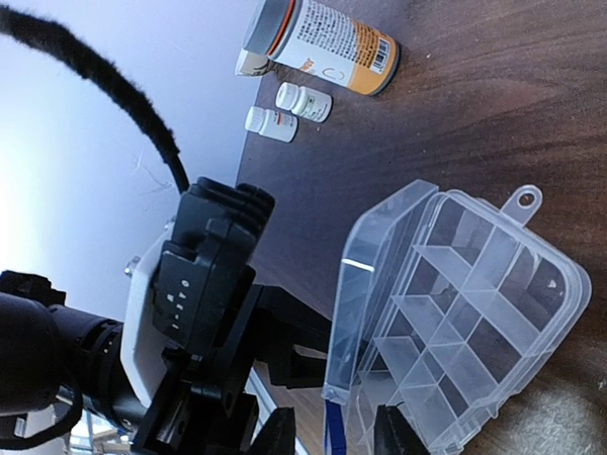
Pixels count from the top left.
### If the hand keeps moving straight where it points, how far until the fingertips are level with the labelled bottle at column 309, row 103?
275 mm

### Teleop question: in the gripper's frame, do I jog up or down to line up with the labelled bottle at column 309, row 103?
up

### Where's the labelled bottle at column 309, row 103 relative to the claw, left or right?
left

